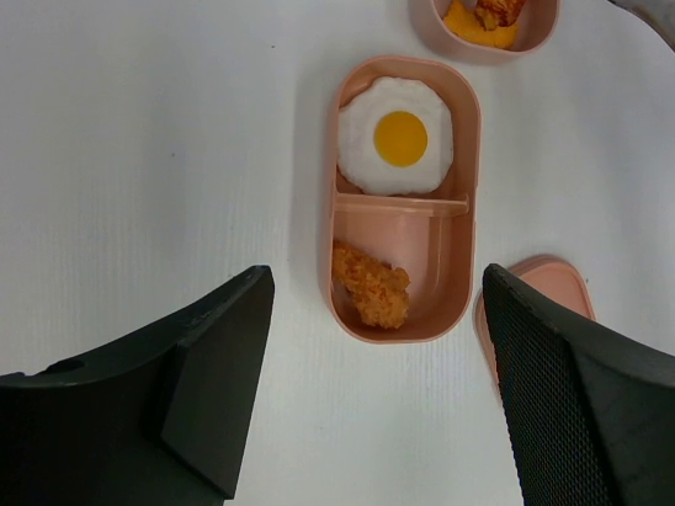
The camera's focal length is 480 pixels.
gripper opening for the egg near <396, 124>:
8 cm
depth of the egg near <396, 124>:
34 cm
